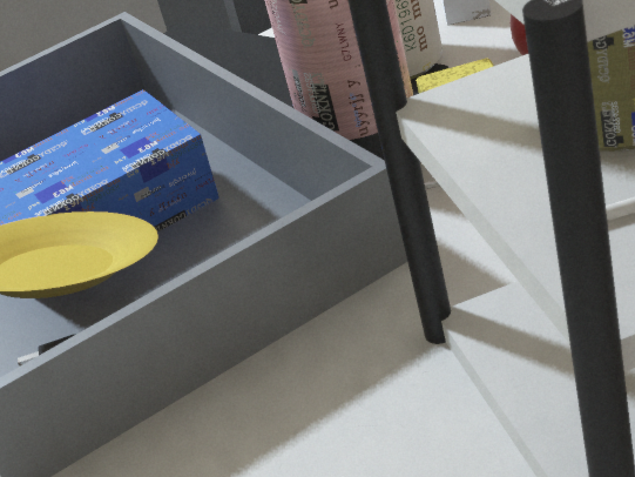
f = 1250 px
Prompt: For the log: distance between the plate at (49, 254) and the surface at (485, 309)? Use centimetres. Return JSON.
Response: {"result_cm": 29.1}

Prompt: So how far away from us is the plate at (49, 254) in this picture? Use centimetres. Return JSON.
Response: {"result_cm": 82.7}

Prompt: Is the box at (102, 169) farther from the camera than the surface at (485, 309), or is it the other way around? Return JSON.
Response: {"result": "box at (102, 169)"}

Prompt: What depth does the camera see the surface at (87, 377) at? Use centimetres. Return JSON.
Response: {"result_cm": 72.5}

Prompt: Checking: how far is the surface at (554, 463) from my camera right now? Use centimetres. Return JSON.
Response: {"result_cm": 64.0}

